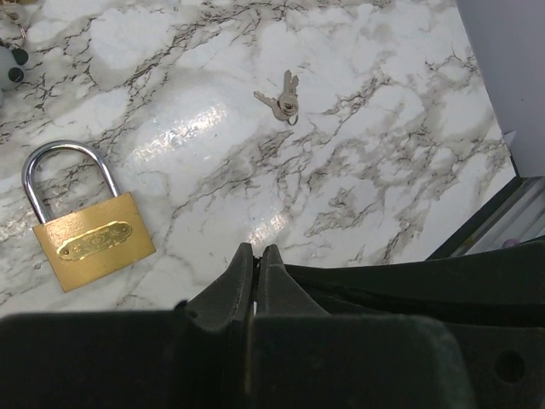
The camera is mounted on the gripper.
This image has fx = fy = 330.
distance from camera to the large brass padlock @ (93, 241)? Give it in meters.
approx. 0.234 meters
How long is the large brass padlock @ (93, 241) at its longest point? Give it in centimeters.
approx. 10.0 centimeters
